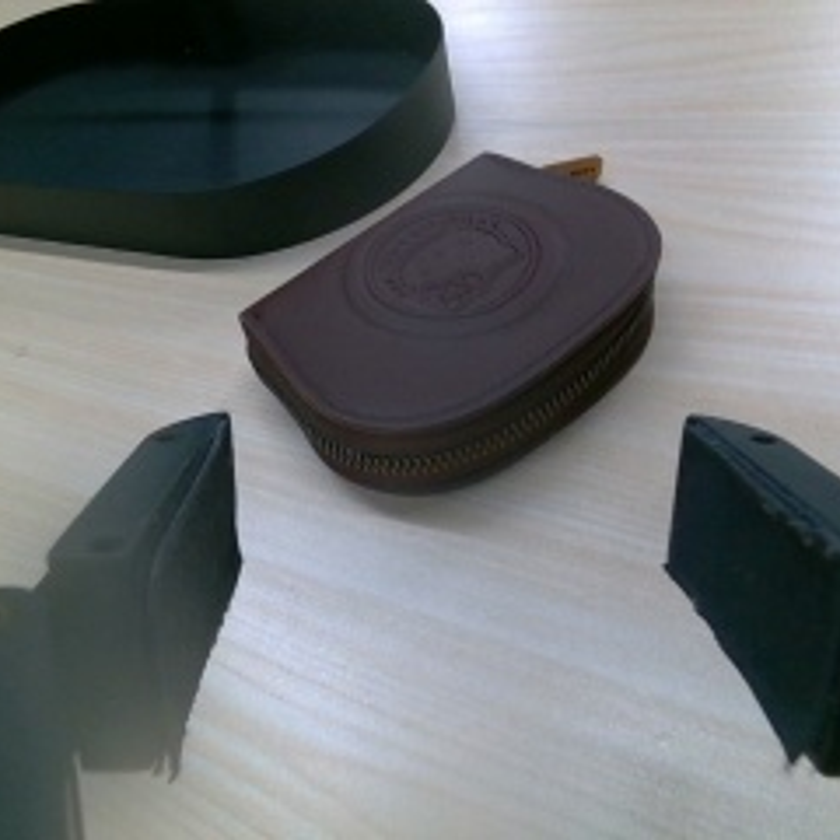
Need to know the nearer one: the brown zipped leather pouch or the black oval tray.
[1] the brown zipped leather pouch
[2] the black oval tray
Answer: 1
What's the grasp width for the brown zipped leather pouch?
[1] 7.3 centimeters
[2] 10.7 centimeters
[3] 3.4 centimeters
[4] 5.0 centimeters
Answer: 2
